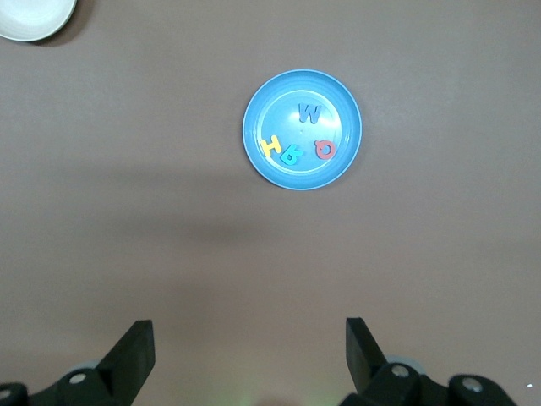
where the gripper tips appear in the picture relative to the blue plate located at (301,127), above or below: Below.
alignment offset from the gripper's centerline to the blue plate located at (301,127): 6.4 centimetres right / 14.5 centimetres up.
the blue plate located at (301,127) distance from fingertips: 44.6 centimetres.
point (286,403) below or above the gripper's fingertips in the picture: Below.
